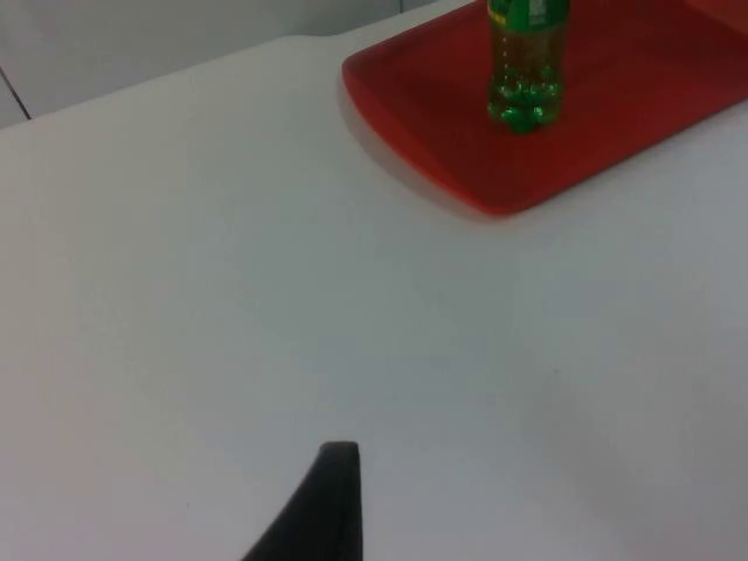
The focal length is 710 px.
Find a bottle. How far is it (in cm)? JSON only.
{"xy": [528, 28], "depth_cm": 52.5}
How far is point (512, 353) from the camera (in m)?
0.469
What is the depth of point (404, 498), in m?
0.414
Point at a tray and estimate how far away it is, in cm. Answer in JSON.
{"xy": [652, 64], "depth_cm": 64.5}
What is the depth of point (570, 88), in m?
0.636
